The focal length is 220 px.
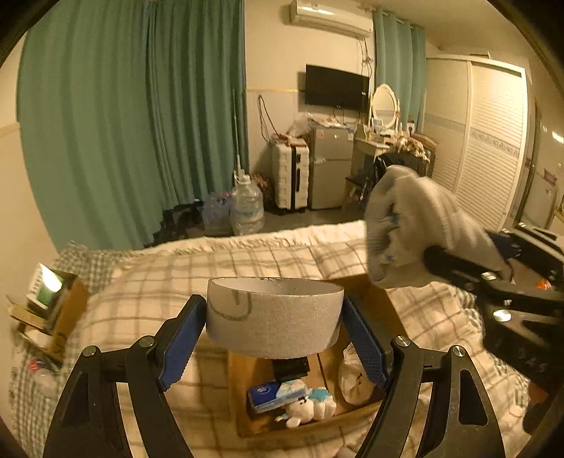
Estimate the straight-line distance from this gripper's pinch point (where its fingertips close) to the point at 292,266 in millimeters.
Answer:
321

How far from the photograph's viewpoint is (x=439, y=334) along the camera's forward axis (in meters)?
0.261

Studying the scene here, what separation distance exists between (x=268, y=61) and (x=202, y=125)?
899mm

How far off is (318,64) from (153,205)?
2.083m

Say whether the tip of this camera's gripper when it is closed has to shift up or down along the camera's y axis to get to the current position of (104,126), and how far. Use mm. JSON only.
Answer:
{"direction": "up", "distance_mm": 698}

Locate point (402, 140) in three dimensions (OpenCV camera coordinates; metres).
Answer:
(0.893, -0.699, 1.199)

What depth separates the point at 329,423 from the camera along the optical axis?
150 mm

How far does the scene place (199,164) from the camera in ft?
6.514

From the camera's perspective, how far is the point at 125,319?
10.30 inches

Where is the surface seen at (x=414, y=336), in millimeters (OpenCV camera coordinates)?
(234, 160, 282)

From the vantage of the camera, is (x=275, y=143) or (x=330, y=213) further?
(x=330, y=213)

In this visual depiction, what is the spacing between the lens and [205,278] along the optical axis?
38.1cm

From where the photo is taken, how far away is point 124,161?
1.142 meters

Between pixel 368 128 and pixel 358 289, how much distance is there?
7.102ft

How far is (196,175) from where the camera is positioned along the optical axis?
2042 mm

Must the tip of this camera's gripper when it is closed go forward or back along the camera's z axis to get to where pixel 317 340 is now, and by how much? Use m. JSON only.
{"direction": "back", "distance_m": 0.042}

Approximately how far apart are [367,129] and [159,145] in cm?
205.9

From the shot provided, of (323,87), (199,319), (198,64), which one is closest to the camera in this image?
(199,319)

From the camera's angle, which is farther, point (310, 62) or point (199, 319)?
point (310, 62)

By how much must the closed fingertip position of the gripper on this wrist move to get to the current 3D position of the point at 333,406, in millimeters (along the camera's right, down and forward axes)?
(74, 170, 72)

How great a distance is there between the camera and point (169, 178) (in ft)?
6.377

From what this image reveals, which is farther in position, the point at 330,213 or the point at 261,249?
the point at 330,213

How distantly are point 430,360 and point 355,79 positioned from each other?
2459mm

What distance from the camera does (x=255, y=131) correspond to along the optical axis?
1.909 meters

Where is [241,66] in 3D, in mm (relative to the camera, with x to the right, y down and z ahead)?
(-297, -1608, 1501)

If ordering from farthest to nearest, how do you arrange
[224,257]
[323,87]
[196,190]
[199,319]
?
[196,190], [323,87], [224,257], [199,319]

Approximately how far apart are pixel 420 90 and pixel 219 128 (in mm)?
2461
